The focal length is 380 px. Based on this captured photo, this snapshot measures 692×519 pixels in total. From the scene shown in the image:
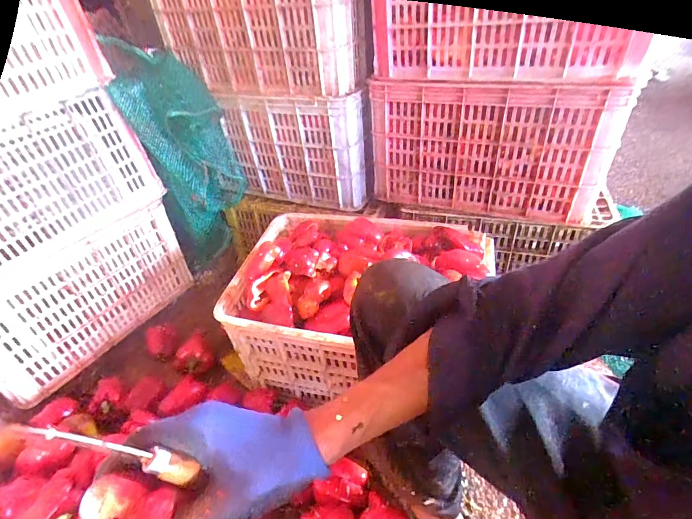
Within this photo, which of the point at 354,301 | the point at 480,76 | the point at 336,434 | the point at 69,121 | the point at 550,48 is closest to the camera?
the point at 336,434

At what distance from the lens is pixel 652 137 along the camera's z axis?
71.11 inches

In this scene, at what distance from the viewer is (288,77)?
0.87 m

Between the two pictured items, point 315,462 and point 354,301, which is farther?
point 354,301

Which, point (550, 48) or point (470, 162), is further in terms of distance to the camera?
point (470, 162)

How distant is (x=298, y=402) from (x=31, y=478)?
48.7 centimetres

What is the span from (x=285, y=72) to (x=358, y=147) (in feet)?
0.77

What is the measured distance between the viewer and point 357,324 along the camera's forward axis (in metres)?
0.44

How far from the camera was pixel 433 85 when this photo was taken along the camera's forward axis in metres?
0.75

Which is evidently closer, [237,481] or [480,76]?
[237,481]

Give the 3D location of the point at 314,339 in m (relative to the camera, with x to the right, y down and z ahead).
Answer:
(-0.055, 0.139, 0.661)

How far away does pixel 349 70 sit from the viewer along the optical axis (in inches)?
32.51

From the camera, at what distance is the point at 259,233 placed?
1204mm

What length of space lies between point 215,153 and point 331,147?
35.0cm

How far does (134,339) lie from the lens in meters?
1.05

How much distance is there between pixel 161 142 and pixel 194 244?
371 millimetres

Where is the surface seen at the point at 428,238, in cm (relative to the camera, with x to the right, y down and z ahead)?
(18.2, -4.7, 83.0)

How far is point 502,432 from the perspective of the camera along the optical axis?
0.37 metres

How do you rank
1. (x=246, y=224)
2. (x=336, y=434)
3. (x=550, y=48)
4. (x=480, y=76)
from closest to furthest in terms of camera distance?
(x=336, y=434)
(x=550, y=48)
(x=480, y=76)
(x=246, y=224)

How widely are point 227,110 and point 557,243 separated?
875 mm

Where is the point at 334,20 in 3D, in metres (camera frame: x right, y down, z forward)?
(-0.022, -0.448, 0.707)

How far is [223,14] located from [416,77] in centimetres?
44.0

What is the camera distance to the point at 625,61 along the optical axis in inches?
24.80
